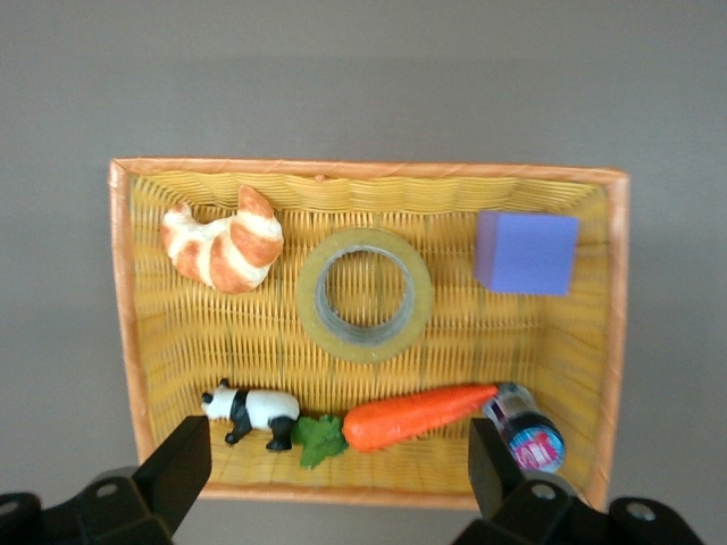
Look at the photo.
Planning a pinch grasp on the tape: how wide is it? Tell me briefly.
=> Looks like 10.9cm.
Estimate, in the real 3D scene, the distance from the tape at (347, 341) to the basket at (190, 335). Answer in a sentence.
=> That's roughly 15.4cm.
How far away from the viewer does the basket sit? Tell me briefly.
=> Roughly 40.7cm.
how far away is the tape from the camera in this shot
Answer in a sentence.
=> The depth is 36.3cm.
